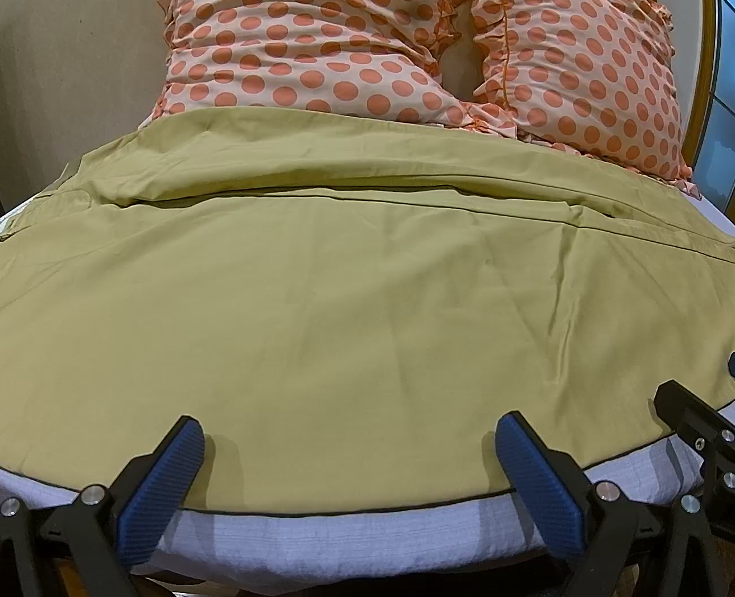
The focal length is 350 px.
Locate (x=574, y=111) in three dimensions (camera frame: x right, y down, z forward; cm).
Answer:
(28.1, -25.9, 36.5)

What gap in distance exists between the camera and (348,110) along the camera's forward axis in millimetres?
374

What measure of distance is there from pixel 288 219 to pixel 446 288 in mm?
106

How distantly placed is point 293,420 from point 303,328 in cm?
4.3

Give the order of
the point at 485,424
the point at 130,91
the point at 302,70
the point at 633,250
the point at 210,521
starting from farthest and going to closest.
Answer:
the point at 130,91
the point at 302,70
the point at 633,250
the point at 485,424
the point at 210,521

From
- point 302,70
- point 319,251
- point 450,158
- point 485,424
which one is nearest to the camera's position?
point 485,424

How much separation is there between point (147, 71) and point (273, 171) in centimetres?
51.0

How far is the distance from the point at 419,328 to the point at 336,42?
418 millimetres

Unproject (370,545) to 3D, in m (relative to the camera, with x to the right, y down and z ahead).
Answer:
(0.002, 0.072, 0.085)

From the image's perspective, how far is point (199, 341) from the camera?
5.36 inches

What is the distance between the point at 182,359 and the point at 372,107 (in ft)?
1.20

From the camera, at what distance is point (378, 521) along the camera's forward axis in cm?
9.0

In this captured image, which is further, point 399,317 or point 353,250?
point 353,250

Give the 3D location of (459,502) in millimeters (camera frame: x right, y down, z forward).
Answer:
(30, 64, 95)

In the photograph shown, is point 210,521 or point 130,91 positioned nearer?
point 210,521

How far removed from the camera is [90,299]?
0.15 m

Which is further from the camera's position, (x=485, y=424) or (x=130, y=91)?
(x=130, y=91)

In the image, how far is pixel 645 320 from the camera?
15.7cm

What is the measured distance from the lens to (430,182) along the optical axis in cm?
24.8

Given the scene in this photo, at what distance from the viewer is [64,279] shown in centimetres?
15.5

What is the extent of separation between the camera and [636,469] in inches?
3.63

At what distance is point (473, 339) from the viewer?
0.468ft

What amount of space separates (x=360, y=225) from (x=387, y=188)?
0.185 feet
